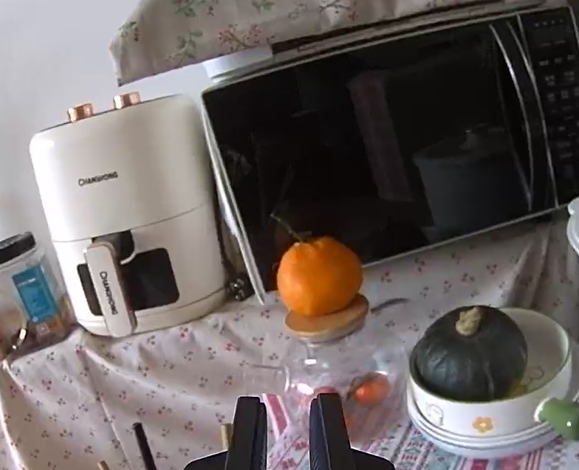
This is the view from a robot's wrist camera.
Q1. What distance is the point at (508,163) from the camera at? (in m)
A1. It's roughly 0.616 m from the lens.

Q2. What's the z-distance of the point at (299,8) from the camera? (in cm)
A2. Its depth is about 53.0 cm.

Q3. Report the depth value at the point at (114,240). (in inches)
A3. I'd estimate 25.3 in.

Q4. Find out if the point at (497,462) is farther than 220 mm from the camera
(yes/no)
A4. Yes

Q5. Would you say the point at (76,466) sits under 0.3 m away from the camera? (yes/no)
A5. No

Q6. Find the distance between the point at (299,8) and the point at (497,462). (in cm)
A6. Estimated: 48.0 cm.

